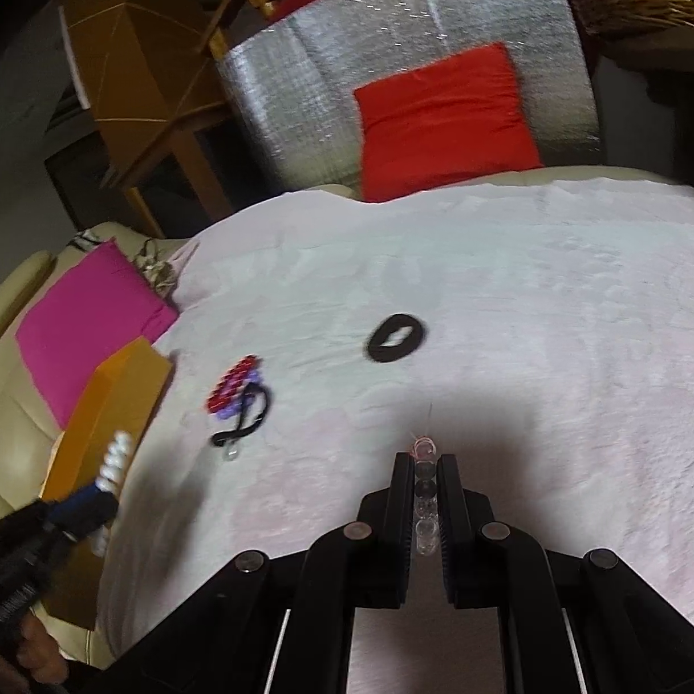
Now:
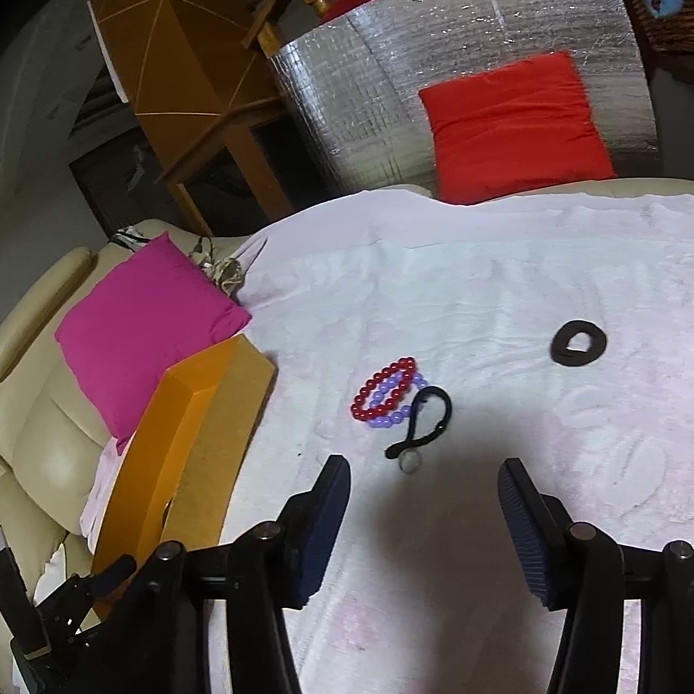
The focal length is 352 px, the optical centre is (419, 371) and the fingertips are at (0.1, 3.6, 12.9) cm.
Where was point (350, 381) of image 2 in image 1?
[215, 378]
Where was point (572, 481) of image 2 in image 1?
[340, 482]
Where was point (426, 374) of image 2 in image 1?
[262, 371]
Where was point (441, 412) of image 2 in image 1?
[261, 406]
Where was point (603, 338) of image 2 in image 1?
[421, 332]
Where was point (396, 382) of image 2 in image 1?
[236, 378]
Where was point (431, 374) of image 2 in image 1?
[266, 371]
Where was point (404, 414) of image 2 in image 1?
[236, 408]
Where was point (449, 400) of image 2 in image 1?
[268, 395]
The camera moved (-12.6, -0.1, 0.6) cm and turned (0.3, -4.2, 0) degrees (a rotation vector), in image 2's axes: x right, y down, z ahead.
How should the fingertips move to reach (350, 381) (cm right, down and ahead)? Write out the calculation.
Same point in image 1: (215, 378)
Lens distortion: too large to triangulate
Estimated depth: about 34.1 cm
Right of the camera = (x - centre x) * depth / focal length = (350 - 419) * 34.1 / 352 = -6.7 cm
Down from the camera = (y - centre y) * depth / focal length = (381 - 371) * 34.1 / 352 = 1.0 cm
From the fingertips = (right, down, depth) - fingertips = (-6.7, 1.0, 34.1) - (0.1, 3.6, 12.9) = (-6.8, -2.6, 21.2) cm
Is that point where the fingertips would close? no
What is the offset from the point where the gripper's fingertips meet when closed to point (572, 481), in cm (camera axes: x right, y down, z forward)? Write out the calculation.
Same point in image 1: (340, 482)
Lens distortion: too large to triangulate
Estimated depth: about 19.4 cm
Right of the camera: about 9.4 cm
Down from the camera: about 6.8 cm
From the fingertips = (right, down, depth) - fingertips = (9.4, 6.8, 19.4) - (0.1, 3.6, 12.9) = (9.3, 3.2, 6.5) cm
Is that point where the fingertips would close? no
